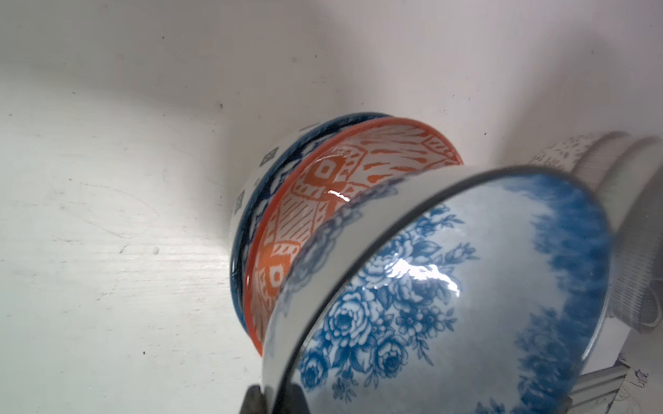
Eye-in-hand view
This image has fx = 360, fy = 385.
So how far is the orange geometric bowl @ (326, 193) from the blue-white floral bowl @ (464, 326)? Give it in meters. 0.076 meters.
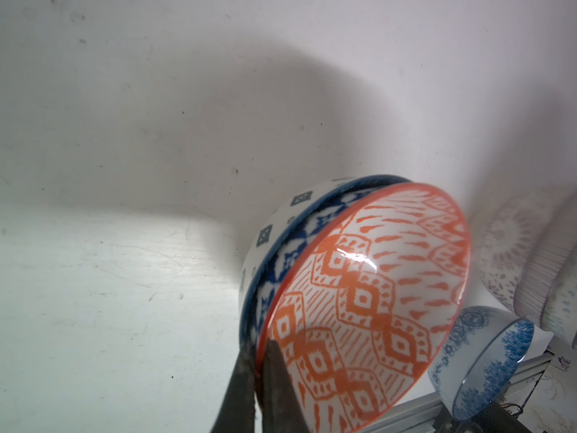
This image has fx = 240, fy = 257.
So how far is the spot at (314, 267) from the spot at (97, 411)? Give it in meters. 0.157 meters.
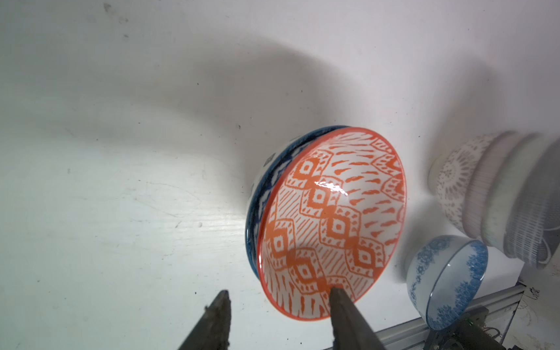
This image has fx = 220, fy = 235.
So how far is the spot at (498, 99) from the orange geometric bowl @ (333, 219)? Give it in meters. 0.299 meters.
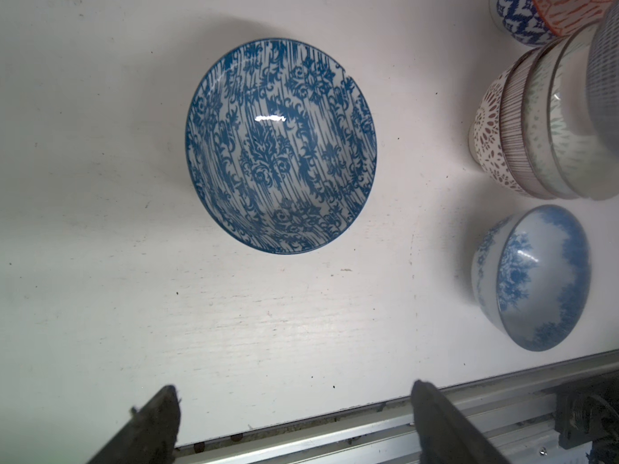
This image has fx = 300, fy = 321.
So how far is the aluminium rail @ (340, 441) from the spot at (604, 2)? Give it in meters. 0.433 meters.
